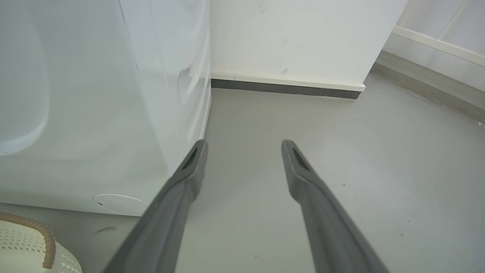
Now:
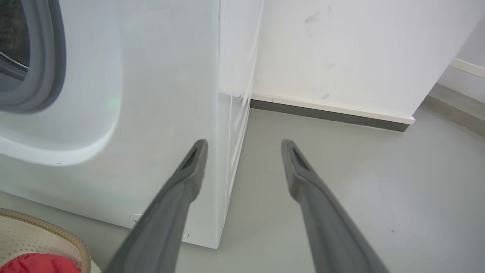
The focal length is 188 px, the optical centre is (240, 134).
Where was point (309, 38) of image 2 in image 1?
[262, 13]
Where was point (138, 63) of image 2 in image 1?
[55, 34]
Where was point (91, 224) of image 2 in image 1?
[57, 215]
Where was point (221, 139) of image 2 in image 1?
[157, 106]
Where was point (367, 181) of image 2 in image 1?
[323, 145]
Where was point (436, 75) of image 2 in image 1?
[381, 43]
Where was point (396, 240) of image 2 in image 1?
[348, 192]
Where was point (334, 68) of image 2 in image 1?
[288, 42]
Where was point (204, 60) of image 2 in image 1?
[114, 25]
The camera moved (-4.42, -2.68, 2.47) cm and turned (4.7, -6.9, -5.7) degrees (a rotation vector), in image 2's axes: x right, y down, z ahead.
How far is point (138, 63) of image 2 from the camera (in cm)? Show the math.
In image 1: (55, 34)
Lens distortion: too large to triangulate
Depth ≈ 13.6 cm
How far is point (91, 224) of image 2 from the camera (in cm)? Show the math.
In image 1: (57, 215)
Lens distortion: too large to triangulate
Depth ≈ 42.5 cm
